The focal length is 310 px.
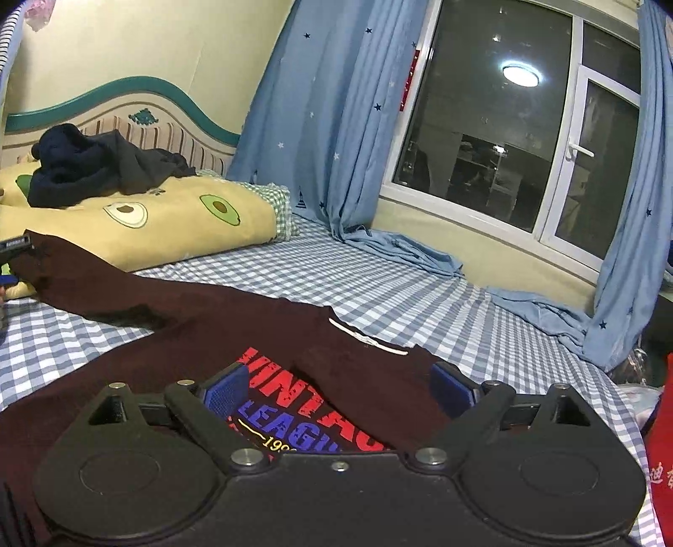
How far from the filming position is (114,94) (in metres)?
0.87

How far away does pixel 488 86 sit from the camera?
1185 mm

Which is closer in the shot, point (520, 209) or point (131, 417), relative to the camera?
point (131, 417)

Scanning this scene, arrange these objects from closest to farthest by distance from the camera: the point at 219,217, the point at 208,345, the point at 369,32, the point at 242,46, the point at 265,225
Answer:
1. the point at 208,345
2. the point at 219,217
3. the point at 265,225
4. the point at 369,32
5. the point at 242,46

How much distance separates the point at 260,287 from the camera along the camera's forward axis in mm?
721

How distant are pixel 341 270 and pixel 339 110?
85.1 cm

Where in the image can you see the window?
(504, 126)

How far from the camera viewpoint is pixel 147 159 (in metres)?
0.79

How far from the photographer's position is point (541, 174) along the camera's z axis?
1179 mm

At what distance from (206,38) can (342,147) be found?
95.5 cm

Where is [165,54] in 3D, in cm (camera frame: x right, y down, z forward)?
(-80.7, -109.0, 96.7)

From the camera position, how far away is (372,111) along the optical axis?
118.5cm

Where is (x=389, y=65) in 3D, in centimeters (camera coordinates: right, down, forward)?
(21.4, -98.4, 110.8)

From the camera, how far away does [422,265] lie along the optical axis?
1.27 meters

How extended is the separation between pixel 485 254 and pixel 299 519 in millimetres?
1408

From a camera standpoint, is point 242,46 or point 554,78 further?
point 242,46

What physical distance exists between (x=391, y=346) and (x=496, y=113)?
1312 millimetres

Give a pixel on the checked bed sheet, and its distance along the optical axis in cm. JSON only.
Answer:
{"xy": [378, 285], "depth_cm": 94.3}

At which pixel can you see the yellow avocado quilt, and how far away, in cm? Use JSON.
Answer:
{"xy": [168, 227], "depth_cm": 66.6}

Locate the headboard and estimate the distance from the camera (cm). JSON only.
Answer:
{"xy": [125, 104], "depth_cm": 94.3}

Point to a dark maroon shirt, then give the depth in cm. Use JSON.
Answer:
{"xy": [177, 324], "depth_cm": 45.3}

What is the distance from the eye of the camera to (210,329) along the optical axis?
0.48 metres
